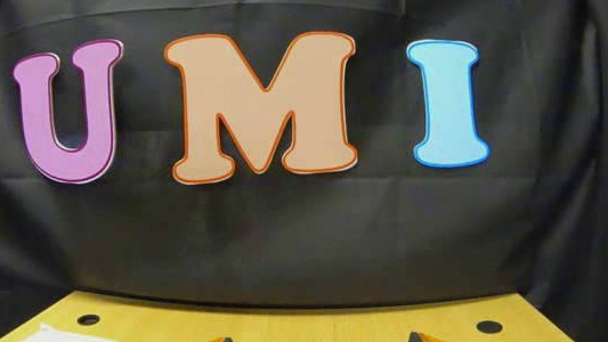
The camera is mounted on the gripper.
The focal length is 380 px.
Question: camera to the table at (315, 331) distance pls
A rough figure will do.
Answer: 631 millimetres

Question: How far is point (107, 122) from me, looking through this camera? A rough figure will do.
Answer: 612 millimetres

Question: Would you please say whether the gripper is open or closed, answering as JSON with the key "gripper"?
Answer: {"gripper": "open"}

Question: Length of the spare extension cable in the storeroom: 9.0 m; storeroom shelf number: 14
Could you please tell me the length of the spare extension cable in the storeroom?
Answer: 9.0 m

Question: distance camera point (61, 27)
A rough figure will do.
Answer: 584 millimetres

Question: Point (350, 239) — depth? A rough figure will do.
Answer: 688 millimetres

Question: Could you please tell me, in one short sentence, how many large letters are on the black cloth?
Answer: There are three large letters on the black cloth.

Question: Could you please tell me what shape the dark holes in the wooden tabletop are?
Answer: Round, seen as ovals

